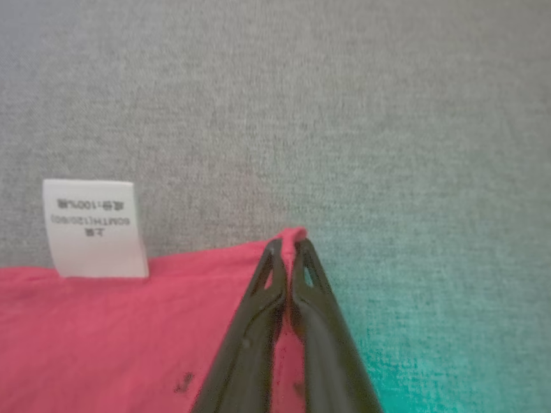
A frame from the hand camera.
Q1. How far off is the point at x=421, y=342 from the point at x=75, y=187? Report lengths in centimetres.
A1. 11.0

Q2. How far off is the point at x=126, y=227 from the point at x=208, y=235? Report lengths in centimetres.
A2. 2.7

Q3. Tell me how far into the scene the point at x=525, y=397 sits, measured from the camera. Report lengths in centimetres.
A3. 8.6

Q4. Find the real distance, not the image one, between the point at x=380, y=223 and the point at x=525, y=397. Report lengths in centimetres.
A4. 6.7

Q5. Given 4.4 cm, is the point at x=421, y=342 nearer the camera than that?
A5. no

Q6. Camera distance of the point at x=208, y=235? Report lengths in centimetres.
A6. 10.9

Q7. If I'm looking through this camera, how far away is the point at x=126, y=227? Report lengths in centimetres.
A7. 9.2

